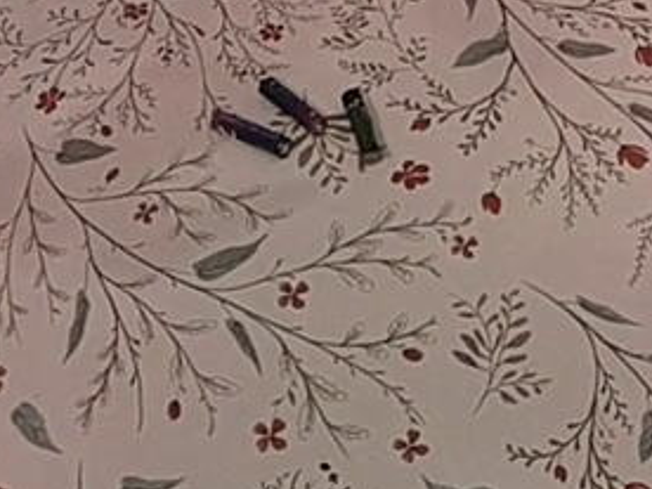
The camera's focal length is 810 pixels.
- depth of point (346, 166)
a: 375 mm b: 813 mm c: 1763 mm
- a
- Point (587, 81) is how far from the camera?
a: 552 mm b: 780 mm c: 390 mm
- c
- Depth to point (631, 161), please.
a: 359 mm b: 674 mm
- a
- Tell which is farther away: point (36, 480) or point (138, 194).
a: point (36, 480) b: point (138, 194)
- b
